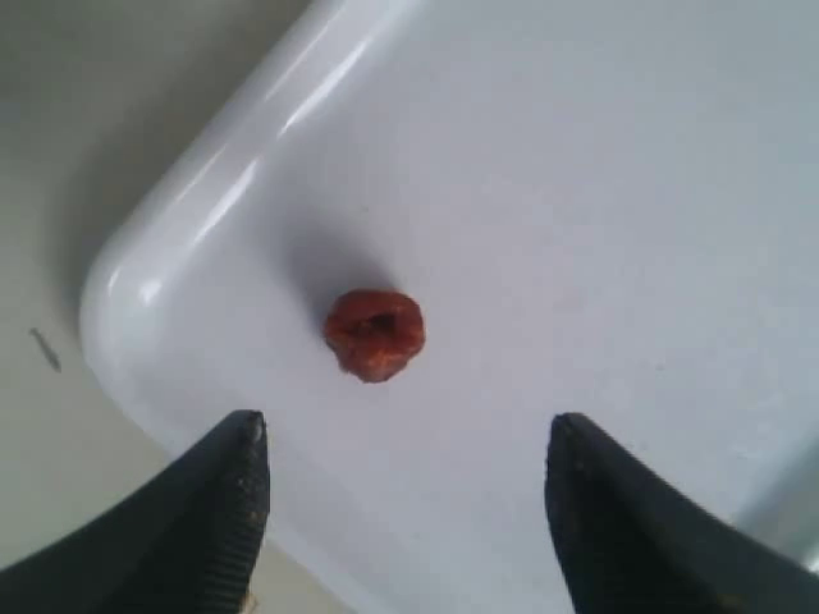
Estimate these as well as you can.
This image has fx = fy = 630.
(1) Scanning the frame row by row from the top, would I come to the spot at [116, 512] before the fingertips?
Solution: No.
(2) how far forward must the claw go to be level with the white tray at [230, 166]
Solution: 0.066 m.
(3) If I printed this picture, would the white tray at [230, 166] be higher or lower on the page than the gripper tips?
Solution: Higher.
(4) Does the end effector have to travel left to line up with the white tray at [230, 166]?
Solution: Yes.
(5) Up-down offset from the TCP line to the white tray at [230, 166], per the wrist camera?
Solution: Up by 0.042 m.
